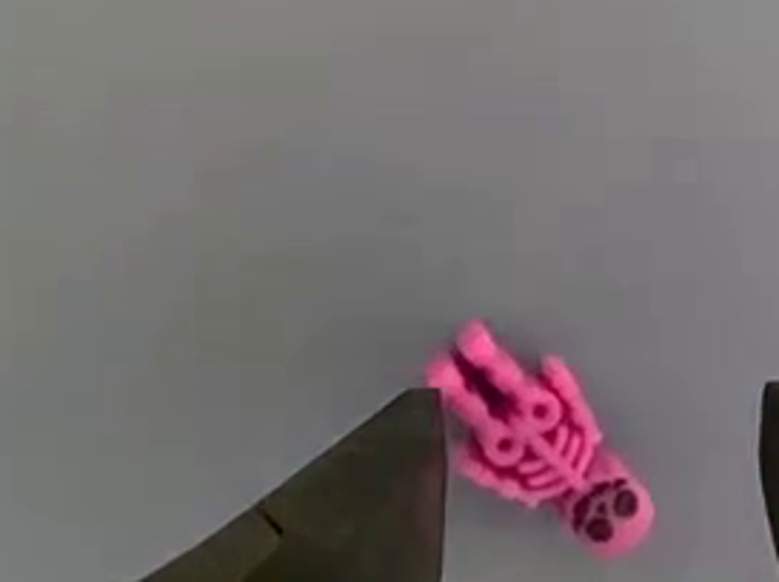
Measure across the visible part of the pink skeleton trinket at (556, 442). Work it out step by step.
True size ~ 3.4 cm
Edges: (427, 374), (649, 491)
Apparent size = sqrt((649 - 427)**2 + (491 - 374)**2) = 251 px
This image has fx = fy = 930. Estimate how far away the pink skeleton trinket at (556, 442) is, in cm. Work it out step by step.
Distance from the camera = focal length * true size / apparent size = 930 * 3.4 / 251 = 12.6 cm
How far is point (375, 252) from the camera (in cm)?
12.1
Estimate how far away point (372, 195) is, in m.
0.120
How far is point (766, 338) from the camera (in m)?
0.134
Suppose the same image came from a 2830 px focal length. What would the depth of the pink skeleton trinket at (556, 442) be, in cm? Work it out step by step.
Distance from the camera = focal length * true size / apparent size = 2830 * 3.4 / 251 = 38.3 cm
